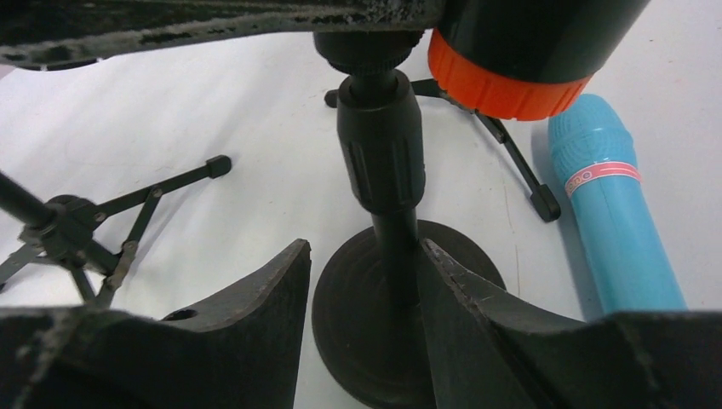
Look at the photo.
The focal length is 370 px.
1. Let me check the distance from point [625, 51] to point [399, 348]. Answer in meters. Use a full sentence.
From point [625, 51] to point [399, 348] it is 0.327 m.
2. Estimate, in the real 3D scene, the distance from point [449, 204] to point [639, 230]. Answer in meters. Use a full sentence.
Between point [449, 204] and point [639, 230], the distance is 0.106 m.
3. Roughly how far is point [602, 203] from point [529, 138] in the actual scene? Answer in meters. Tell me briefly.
Straight-line distance, point [602, 203] to point [529, 138]: 0.094 m.
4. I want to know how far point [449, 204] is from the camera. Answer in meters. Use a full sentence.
Point [449, 204] lies at roughly 0.251 m from the camera.
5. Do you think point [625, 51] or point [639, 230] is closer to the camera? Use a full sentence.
In the depth comparison of point [625, 51] and point [639, 230], the closer one is point [639, 230].
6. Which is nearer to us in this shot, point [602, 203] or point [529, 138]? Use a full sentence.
In the depth comparison of point [602, 203] and point [529, 138], the closer one is point [602, 203].
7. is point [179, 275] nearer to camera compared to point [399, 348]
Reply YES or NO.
NO
